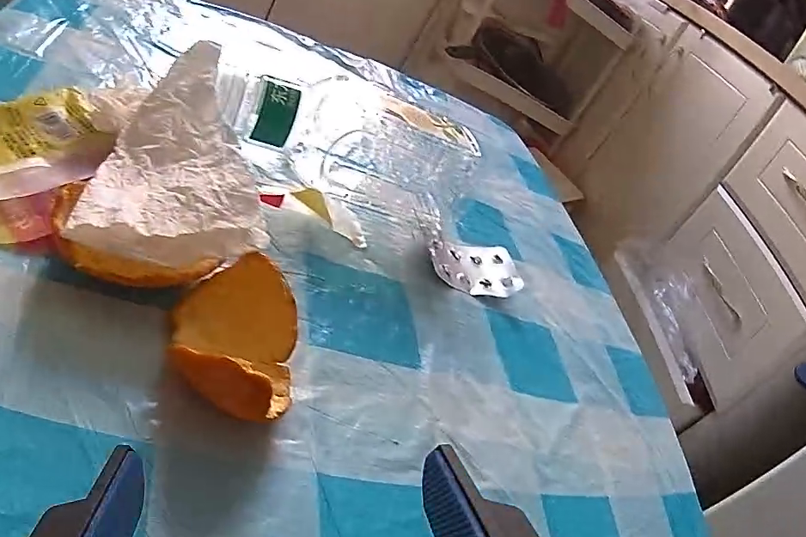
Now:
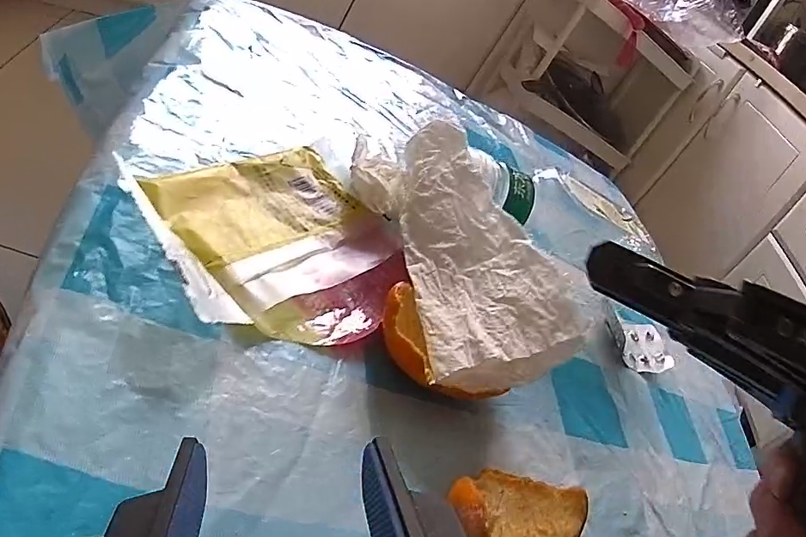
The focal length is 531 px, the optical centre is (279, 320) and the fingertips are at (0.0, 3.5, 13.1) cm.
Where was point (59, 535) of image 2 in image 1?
out of view
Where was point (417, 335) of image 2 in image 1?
[69, 210]
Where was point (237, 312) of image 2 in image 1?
out of view
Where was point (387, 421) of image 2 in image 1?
[45, 308]
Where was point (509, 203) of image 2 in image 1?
[264, 113]
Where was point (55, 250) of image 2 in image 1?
out of view
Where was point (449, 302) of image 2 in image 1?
[124, 188]
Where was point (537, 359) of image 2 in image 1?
[198, 241]
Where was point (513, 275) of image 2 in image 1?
[202, 171]
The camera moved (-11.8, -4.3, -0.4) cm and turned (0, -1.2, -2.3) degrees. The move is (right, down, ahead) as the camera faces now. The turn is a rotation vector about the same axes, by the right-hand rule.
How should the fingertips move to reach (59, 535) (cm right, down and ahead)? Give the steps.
Match in image 1: out of view, so can't triangulate
Depth ≈ 11.6 cm
Right of the camera ≈ -5.5 cm
Down from the camera ≈ 5.4 cm
From the fingertips = (right, down, depth) - fingertips = (-5.5, 5.4, 11.6) - (0.0, 3.5, 13.1) = (-5.5, 1.9, -1.5) cm
If I closed now, would that point be between the fingertips? no
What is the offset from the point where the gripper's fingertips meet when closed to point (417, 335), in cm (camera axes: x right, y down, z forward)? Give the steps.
Match in image 1: (69, 210)
Lens distortion: large, but it mostly cancels out here
Without the rotation = (69, 210) rotated by (0, 1.2, 2.3) degrees = (86, 203)
Shift in x = 86 - 417 = -331 px
Pixels from centre = 86 - 279 = -193 px
Depth = (focal length * move right - pixels from centre * move ahead) / shift = (531 * (-11.8) - (-193) * (-0.4)) / (-331) = (-6265.8 - 77.2) / (-331) = -6343 / (-331) = 19.2 cm
Right of the camera = (x - centre x) * depth / focal length = (417 - 279) * 19.2 / 531 = 5.0 cm
Down from the camera = (y - centre y) * depth / focal length = (335 - 320) * 19.2 / 531 = 0.5 cm
From the fingertips = (right, down, depth) - fingertips = (5.0, 0.5, 19.2) - (0.0, 3.5, 13.1) = (5.0, -3.0, 6.1) cm
If I closed now, would that point be between the fingertips? no
